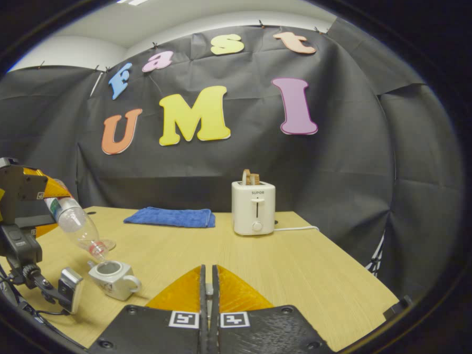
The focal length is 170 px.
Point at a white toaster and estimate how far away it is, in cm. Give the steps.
Pixel: (253, 207)
Opposite edges: (231, 207), (274, 208)
Span in pixels = √((274 − 231)² + (208 − 207)²) = 43 px
Physical span ≈ 12.5 cm
Depth = focal length × physical span ÷ span in pixels = 170 × 12.5 ÷ 43 = 49.4 cm
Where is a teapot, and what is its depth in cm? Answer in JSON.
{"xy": [113, 277], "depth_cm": 17.5}
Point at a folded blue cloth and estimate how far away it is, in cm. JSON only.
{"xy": [170, 216], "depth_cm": 63.1}
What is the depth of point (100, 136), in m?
0.897
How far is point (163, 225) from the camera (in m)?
0.591
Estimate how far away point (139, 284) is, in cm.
19.2
